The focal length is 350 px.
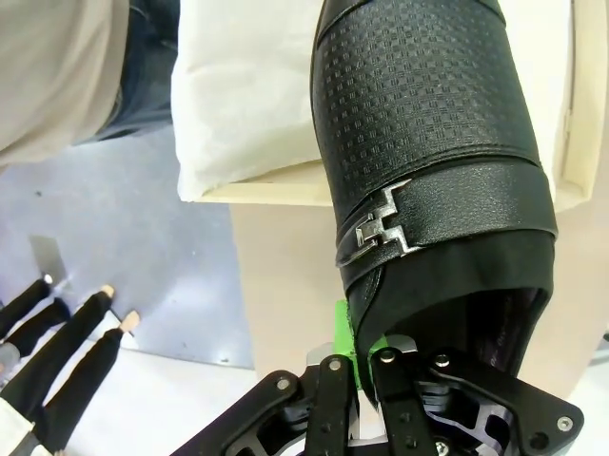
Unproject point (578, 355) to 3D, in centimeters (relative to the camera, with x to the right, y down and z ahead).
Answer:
(47.0, 21.3, 44.4)

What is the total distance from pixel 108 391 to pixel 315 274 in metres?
2.649

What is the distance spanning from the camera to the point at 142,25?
430 millimetres

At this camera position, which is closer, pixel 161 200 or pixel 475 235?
pixel 475 235

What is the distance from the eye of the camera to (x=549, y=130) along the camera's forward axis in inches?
11.62

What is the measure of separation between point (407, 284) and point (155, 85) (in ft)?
1.931

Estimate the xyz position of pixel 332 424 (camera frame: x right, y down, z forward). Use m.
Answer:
(0.007, 0.052, 0.084)

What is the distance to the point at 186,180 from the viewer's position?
0.874 ft

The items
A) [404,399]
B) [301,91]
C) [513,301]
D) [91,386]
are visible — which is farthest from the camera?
[91,386]

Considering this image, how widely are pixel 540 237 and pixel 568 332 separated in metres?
0.500

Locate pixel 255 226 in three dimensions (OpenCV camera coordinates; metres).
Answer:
(-0.064, -0.009, 0.413)

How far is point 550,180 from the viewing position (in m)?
0.327

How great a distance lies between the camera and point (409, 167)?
10.4 cm

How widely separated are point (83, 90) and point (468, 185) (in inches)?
18.37

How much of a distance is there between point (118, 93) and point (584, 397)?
230.2cm

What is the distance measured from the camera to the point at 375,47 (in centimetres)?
10.9

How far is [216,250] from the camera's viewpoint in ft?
4.941

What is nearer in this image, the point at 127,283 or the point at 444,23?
the point at 444,23

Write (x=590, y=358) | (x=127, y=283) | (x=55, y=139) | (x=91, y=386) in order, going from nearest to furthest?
(x=55, y=139)
(x=590, y=358)
(x=91, y=386)
(x=127, y=283)

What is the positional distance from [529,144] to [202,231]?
58.32 inches

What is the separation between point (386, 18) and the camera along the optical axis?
0.106 m

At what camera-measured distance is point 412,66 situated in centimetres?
10.4

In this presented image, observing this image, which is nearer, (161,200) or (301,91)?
(301,91)
